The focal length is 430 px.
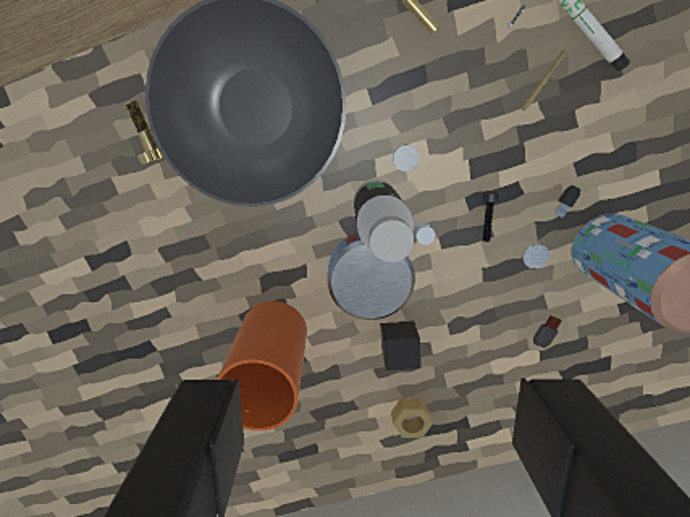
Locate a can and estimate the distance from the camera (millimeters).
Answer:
(367, 281), 411 millimeters

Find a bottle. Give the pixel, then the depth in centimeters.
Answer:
(390, 228), 29.1 centimeters

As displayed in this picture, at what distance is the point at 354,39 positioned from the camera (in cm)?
37.2

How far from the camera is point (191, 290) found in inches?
17.68

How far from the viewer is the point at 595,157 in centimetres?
41.1

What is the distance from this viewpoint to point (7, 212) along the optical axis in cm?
41.7

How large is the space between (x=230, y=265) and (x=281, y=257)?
56 millimetres

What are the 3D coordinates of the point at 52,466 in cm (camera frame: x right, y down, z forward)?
(-37.2, 26.3, 52.6)

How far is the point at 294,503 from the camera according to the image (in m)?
0.550

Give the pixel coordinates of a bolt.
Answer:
(488, 212)

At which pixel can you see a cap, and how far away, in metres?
[424, 233], 0.415 metres

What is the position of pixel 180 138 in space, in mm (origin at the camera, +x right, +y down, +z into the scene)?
(-148, -108, 370)

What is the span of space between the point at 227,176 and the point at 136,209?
11.0 cm

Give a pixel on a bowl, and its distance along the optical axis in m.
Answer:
(246, 99), 0.383 m

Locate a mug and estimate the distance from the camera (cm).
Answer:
(275, 346), 37.4 cm

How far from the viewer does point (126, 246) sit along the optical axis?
43.2 cm

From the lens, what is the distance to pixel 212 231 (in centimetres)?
42.8

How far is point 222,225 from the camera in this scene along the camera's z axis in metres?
0.426

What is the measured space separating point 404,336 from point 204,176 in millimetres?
248

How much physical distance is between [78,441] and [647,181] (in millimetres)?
693
